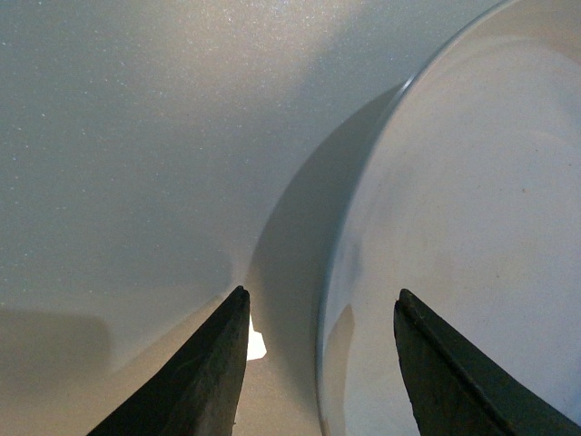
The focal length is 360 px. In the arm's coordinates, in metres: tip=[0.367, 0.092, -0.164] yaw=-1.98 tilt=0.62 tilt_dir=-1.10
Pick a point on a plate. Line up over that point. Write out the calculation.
Plate: at (472, 201)
Where the gripper would land: (300, 288)
Gap right in the image ≈ 0.061 m
Gap up in the image ≈ 0.028 m
Image right, in the arm's axes = (cos(yaw), sin(yaw)) = (cos(-1.98), sin(-1.98)) = (-0.398, -0.917)
Image up, in the arm's axes = (-sin(yaw), cos(yaw)) = (0.917, -0.398)
Move = gap right · image right + gap up · image up = 0.061 · (-0.398, -0.917) + 0.028 · (0.917, -0.398) = (0.001, -0.067) m
New position = tip + move = (0.367, 0.092) + (0.001, -0.067) = (0.368, 0.025) m
Distance to move = √(0.001² + (-0.067)²) = 0.067 m
Lined up before moving (within 0.02 m)? 0.067 ≥ 0.02, so no
